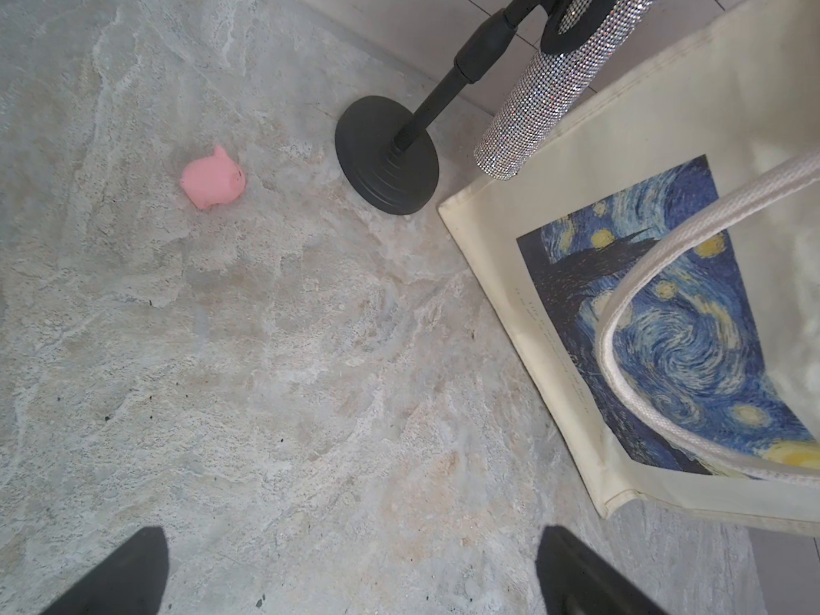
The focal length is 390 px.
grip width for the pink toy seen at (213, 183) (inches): 1.6
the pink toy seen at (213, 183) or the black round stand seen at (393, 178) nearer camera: pink toy
